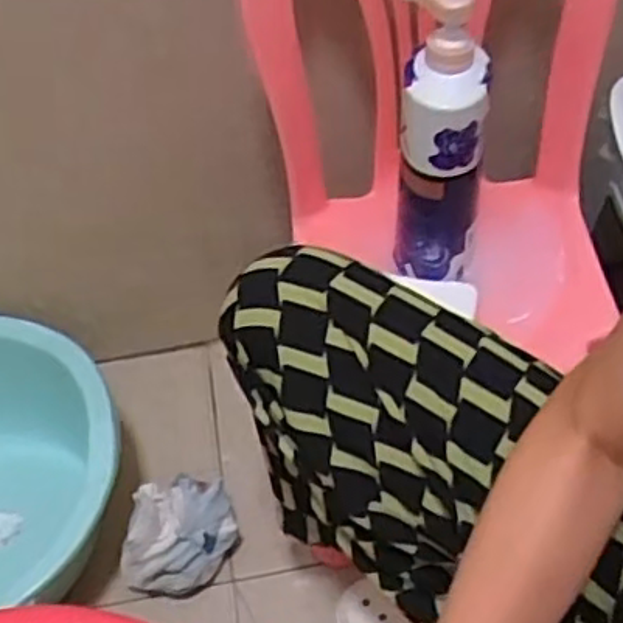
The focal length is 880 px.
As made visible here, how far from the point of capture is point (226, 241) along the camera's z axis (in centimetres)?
103.2

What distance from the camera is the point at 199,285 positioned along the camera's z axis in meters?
1.065

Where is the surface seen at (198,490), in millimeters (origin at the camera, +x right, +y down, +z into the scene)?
(-117, 185, 909)

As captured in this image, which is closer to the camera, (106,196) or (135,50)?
(135,50)

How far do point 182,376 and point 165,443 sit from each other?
9.5 cm

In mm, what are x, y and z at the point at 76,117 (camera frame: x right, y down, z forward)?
(-230, -190, 881)

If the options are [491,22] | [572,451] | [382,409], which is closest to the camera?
[572,451]

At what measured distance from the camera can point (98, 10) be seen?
30.88 inches

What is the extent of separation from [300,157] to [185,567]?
42.6 centimetres

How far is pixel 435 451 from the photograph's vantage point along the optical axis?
1.829 feet

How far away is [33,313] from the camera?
105.2 centimetres

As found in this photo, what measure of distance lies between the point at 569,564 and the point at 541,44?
0.545 m

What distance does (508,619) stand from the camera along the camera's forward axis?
44.9 centimetres

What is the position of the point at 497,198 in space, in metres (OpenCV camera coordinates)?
(0.184, -0.112, 0.872)

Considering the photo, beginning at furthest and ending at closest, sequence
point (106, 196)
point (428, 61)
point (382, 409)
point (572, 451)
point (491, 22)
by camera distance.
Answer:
point (106, 196) → point (491, 22) → point (428, 61) → point (382, 409) → point (572, 451)

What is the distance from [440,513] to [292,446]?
0.376ft

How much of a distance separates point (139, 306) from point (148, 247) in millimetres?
87

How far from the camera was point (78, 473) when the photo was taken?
102.9 centimetres

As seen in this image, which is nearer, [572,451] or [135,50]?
[572,451]

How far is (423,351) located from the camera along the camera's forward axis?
1.865 feet

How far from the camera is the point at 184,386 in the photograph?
108.9 centimetres

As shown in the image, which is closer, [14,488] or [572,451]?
[572,451]

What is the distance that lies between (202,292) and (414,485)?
1.812 ft
